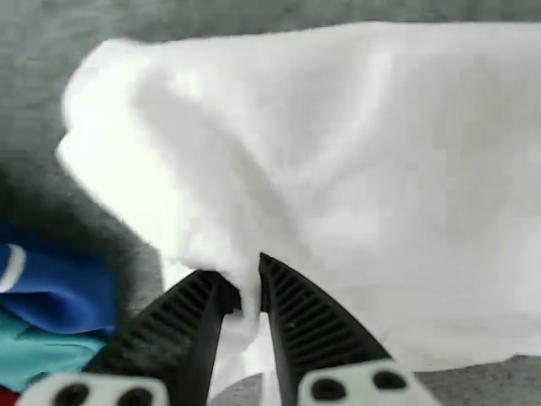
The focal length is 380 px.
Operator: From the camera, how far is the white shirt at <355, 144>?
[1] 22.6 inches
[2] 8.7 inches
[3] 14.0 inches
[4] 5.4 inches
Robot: 4
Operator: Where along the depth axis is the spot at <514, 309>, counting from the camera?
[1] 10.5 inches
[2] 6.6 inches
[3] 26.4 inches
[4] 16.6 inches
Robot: 2
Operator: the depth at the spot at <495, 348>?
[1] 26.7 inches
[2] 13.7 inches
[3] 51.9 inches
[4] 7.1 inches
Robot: 4
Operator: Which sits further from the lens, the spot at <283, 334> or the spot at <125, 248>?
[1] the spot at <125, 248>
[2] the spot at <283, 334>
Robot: 1
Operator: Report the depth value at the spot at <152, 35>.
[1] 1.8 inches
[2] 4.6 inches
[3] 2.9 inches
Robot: 2
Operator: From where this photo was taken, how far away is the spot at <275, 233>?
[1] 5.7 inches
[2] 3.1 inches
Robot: 1
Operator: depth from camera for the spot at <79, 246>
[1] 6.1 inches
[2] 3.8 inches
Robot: 1
